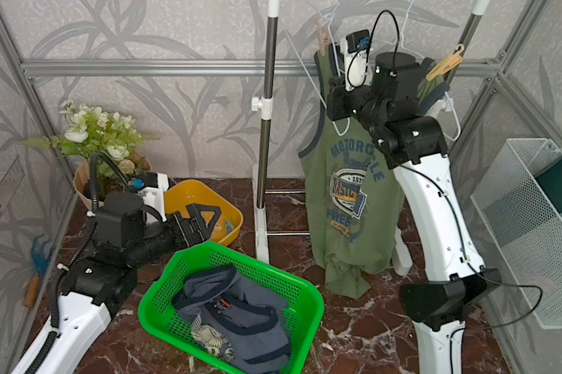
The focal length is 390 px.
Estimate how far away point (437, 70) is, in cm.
66.7
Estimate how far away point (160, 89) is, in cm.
102.8
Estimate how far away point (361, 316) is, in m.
0.942
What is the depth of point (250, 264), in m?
0.931
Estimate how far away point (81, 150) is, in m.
0.930
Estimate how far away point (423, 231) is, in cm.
56.4
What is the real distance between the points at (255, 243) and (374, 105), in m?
0.521
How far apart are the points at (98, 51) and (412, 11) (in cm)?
74.9
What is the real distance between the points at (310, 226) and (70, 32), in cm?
76.7
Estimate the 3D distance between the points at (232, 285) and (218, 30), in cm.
60.6
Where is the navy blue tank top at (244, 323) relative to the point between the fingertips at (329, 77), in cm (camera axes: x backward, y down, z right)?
-4.7, 50.3, -17.0
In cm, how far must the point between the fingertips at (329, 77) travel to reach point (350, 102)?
12.4
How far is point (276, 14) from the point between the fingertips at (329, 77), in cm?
16.5
